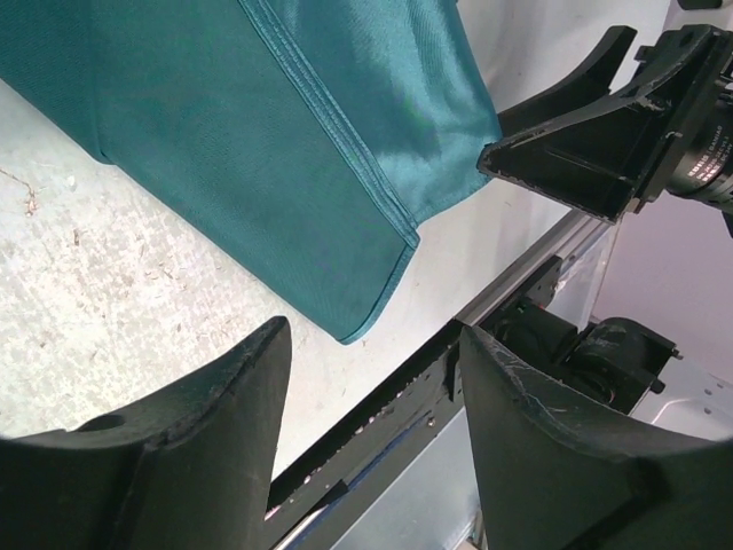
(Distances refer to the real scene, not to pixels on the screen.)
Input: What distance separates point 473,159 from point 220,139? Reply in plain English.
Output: Just about 15.7 cm.
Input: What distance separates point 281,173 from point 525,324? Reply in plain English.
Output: Just about 34.1 cm.
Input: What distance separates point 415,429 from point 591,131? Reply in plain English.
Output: Just about 30.6 cm.
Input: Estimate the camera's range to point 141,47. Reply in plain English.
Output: Close to 15.9 cm.
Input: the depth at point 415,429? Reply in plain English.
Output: I'd say 45.6 cm.
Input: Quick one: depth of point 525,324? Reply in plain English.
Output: Looks like 48.1 cm.
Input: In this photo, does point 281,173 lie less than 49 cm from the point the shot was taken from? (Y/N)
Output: Y
